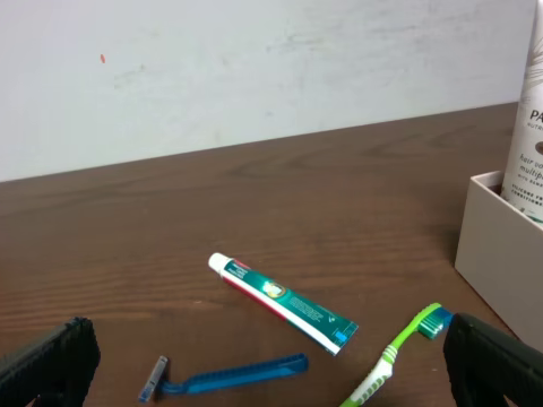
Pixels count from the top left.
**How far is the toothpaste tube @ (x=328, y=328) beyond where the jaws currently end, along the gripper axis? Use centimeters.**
Roughly 13.6 cm.

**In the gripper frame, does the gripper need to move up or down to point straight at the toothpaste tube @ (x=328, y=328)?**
It's down.

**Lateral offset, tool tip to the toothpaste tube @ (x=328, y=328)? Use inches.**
About 2.0 in right, I think.

